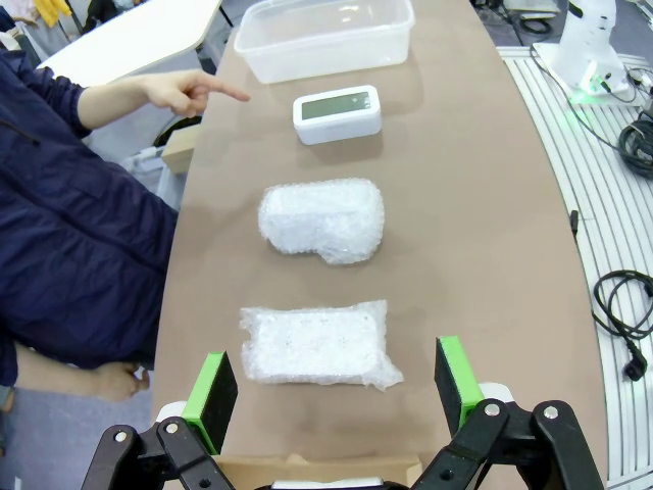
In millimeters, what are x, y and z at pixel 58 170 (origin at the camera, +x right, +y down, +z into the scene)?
(-396, -117, 431)

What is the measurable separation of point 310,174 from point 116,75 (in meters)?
0.778

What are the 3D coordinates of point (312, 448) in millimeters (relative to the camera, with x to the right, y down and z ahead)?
(-20, 233, 396)

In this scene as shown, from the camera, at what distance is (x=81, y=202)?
0.473m

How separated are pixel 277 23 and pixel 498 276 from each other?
2.247ft

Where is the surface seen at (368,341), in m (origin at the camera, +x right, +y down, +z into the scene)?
(0.042, 0.096, 0.386)

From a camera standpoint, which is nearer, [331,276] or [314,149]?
[331,276]

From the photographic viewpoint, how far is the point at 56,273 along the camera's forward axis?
1.476ft

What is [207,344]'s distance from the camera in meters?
0.477

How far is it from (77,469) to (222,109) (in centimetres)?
188.4

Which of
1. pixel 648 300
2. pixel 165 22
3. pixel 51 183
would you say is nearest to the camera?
pixel 51 183

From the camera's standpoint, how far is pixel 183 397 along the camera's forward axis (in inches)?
17.73

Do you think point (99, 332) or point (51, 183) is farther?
point (99, 332)

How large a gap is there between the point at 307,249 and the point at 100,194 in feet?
1.159

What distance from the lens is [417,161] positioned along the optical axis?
0.534 m

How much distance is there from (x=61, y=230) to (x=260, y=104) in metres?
0.418

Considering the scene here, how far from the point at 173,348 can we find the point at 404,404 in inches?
12.67

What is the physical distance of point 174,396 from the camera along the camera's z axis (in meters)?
0.453

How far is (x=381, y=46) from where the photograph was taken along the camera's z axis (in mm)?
580

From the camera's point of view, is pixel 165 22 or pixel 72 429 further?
pixel 72 429

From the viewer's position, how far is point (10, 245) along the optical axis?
372 mm

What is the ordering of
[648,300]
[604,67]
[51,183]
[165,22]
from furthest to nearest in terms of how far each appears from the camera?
[165,22]
[604,67]
[648,300]
[51,183]

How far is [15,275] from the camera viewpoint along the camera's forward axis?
0.389 m
